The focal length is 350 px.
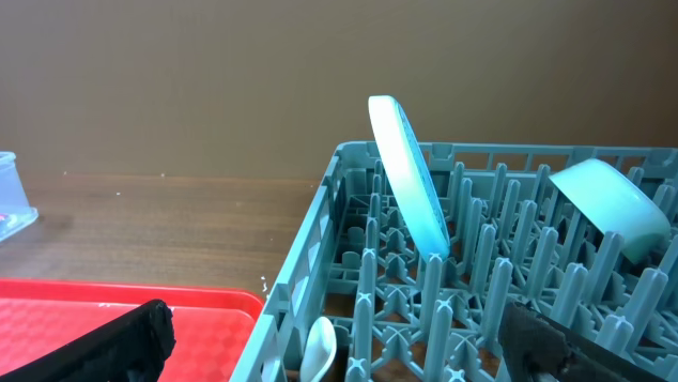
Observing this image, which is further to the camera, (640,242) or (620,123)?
(620,123)

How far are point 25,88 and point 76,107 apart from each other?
98 millimetres

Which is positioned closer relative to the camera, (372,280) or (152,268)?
(372,280)

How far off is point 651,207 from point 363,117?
15.10 inches

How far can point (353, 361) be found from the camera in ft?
0.631

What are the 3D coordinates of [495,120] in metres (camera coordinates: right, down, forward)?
(0.250, -0.113, 0.553)

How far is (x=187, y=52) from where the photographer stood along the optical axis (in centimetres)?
56.5

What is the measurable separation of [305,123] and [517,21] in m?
0.350

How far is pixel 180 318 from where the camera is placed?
339mm

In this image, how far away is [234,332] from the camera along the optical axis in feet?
1.059

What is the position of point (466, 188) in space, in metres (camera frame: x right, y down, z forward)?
(0.150, -0.002, 0.408)

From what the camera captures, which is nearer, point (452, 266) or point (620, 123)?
point (452, 266)

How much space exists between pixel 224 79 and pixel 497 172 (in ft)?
1.474

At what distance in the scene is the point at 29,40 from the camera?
58.8cm

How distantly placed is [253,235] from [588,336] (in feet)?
1.256

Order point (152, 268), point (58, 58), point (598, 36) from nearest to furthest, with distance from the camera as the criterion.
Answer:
point (152, 268), point (598, 36), point (58, 58)

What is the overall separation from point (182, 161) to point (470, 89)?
20.62 inches

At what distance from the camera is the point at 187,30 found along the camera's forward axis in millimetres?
550

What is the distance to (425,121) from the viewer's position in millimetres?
567

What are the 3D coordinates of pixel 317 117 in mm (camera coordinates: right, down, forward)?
(-37, -124, 586)

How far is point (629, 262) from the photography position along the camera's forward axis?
34.1 cm

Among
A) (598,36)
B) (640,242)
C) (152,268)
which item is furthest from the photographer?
(598,36)

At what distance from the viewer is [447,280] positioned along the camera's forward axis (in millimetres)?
374
